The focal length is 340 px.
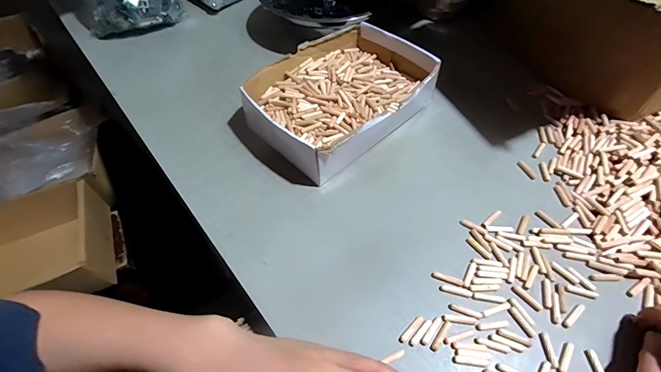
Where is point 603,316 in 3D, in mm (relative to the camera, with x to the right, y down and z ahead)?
(256, 123, 319)

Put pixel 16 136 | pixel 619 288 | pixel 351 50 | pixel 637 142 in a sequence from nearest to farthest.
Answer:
pixel 619 288 < pixel 637 142 < pixel 351 50 < pixel 16 136

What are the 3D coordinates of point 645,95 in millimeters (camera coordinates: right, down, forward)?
(383, -110, 415)

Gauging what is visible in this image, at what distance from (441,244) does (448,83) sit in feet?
1.38

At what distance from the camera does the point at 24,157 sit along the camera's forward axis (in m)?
0.79

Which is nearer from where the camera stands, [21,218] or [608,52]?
[608,52]

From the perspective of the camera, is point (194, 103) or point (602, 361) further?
point (194, 103)

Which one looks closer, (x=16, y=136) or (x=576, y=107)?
(x=576, y=107)

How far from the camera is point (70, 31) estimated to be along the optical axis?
2.216ft

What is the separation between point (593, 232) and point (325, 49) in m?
0.43

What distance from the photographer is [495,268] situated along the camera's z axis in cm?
35.1

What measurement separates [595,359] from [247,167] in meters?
0.42

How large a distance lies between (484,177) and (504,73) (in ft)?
1.01

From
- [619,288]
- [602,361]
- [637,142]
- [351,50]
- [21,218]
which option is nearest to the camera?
[602,361]

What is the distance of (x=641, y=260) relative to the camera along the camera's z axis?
34.0cm

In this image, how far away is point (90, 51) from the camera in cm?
64.0

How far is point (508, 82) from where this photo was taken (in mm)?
621

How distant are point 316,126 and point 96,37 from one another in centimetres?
50.3

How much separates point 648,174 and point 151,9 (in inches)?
31.02

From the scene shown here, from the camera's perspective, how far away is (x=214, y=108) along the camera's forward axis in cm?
51.4

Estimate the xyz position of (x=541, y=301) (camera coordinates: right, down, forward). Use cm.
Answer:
(20.5, 11.2, 33.0)

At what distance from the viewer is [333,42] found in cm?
53.8

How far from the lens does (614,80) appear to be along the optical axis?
453mm
